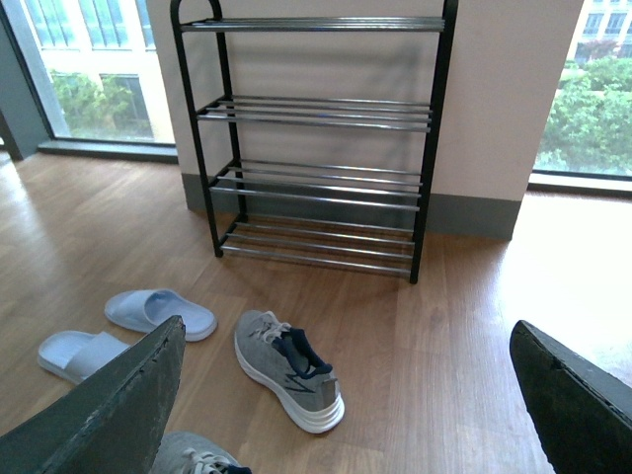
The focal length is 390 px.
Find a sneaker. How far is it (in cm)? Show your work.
Position in the image: (277, 357)
Edges: (240, 318), (341, 418)
Apparent span = √((341 − 240)² + (418 − 318)²) = 142 px
Physical span ≈ 25.0 cm
Depth = focal length × physical span ÷ apparent span = 390 × 25.0 ÷ 142 = 68.7 cm
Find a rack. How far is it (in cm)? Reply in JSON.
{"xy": [337, 241], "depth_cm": 107.8}
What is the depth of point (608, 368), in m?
0.720
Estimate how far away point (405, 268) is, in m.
0.982
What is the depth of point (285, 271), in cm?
96.5
